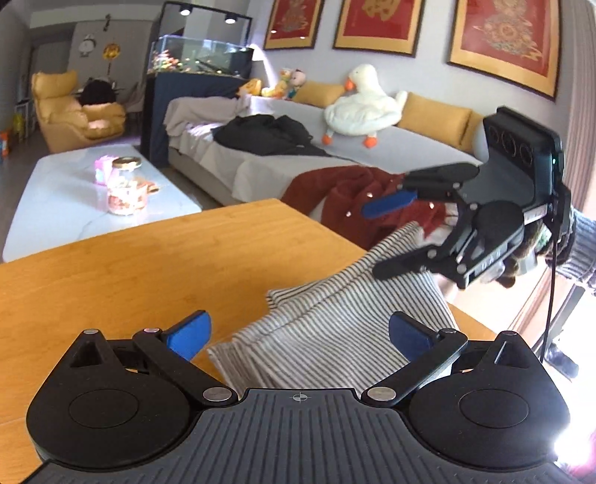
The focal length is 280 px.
The point at column 200, row 308 has a depth from the camera of 11.1 inches.
The point at column 347, row 217 sits 34.0 inches from the camera.
The point at column 253, row 240 and the point at column 215, row 28 sit about 153.1 inches from each other.
Seen from the camera, the point at column 88, row 73 lies at a depth of 135.7 inches.
Straight-line distance, the point at column 347, row 217 to the point at column 200, row 308: 25.8 inches.
Looking through the camera, the point at column 159, row 216 is about 26.4 inches away.
The camera is separated from the point at column 253, row 240 by 16.8 inches.
The point at column 215, row 28 lies at roughly 108.8 inches from the camera.
